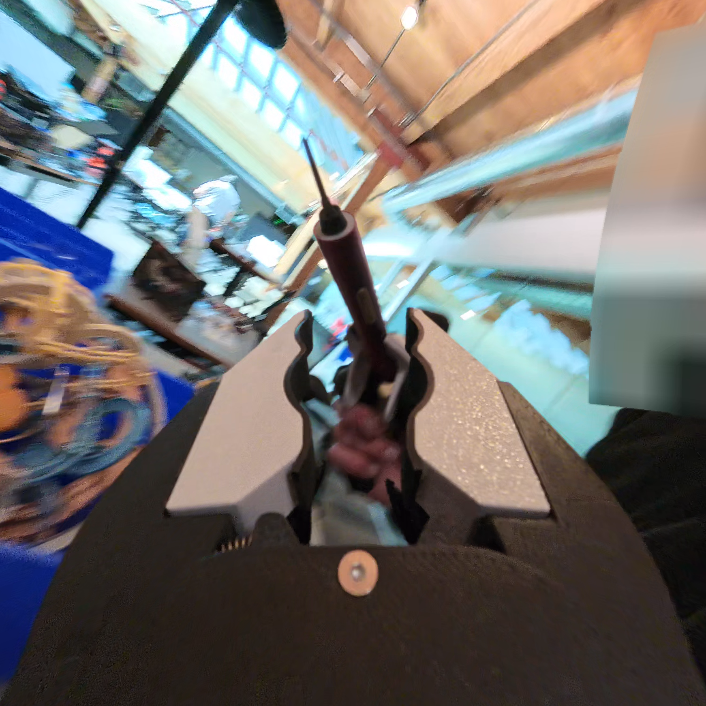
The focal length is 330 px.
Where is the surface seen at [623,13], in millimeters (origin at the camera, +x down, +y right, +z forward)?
(-1932, 1543, 1780)

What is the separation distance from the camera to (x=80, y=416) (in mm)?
250

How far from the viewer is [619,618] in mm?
48

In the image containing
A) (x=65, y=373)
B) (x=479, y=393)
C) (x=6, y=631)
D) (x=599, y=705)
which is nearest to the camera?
(x=599, y=705)

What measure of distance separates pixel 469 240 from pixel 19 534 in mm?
4267

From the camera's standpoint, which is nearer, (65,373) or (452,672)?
(452,672)

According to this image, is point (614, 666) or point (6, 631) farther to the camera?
point (6, 631)

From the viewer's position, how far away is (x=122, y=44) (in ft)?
16.09

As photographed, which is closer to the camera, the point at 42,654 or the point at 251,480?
the point at 42,654

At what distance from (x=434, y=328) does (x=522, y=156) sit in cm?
238.2

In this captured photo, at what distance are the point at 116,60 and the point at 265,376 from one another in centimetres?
753.2

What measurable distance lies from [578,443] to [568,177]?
2365mm

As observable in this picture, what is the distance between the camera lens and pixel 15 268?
0.733ft

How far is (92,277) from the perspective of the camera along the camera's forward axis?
1.819ft

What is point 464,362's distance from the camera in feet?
0.33

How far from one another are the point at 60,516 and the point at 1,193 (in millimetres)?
535

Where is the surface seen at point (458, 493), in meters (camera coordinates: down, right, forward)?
(0.028, 0.021, 0.064)

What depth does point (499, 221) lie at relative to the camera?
3529mm

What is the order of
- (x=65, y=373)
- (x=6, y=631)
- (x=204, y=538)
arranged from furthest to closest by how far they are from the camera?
(x=65, y=373) > (x=6, y=631) > (x=204, y=538)

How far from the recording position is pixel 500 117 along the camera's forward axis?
290.4cm

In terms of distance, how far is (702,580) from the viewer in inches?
7.74

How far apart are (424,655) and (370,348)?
189 mm

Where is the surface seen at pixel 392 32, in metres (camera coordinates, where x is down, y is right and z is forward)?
(-2.865, 0.361, 2.852)
